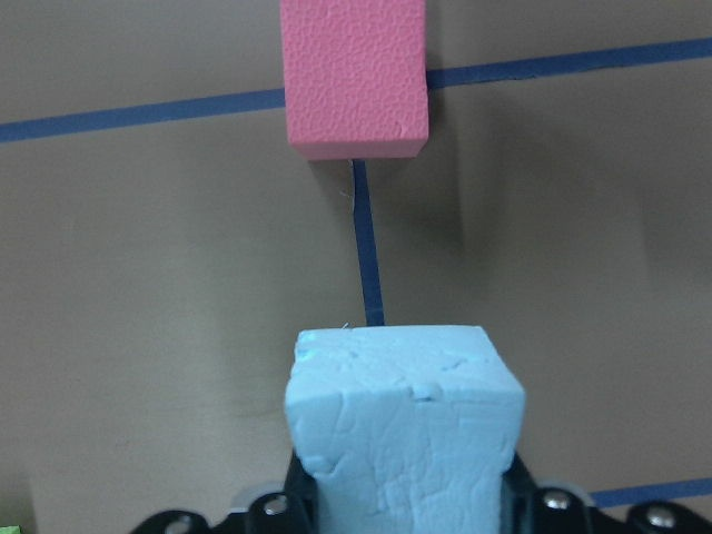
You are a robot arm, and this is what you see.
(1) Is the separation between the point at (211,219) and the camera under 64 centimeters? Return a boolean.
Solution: True
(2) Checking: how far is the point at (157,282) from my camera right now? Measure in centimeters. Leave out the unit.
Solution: 28.4
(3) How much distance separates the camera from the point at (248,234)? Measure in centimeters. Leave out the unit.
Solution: 28.1
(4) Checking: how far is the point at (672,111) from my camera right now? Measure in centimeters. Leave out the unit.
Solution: 27.3
